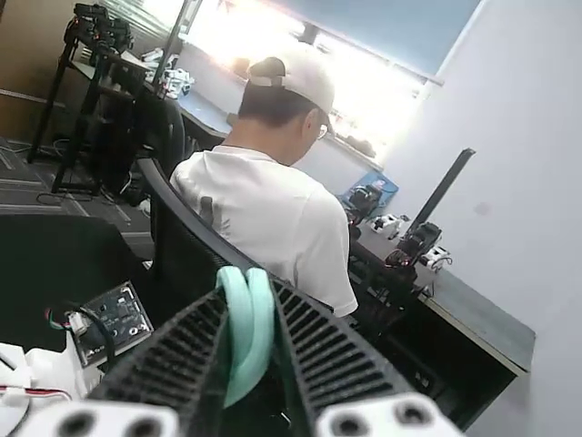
1. Depth reading at the spot at pixel 40,134? In m, please.
around 2.20 metres
2. From where the camera stands, is the spot at pixel 22,107 or the spot at pixel 235,97 closer?
the spot at pixel 22,107
3. How far away from the viewer does the spot at pixel 311,207 sit? In m, please.
around 0.70 metres
4. Is distance camera to the spot at pixel 128,129 smaller than 3 metres? Answer yes or no.
yes
5. Looking at this photo, would you say the spot at pixel 25,46 is nearer to the camera than the spot at pixel 441,333? Answer yes or no.
no
6. What is the distance between the spot at pixel 40,134 and the spot at pixel 235,97, measured point to point? In m, please.
around 1.14 metres
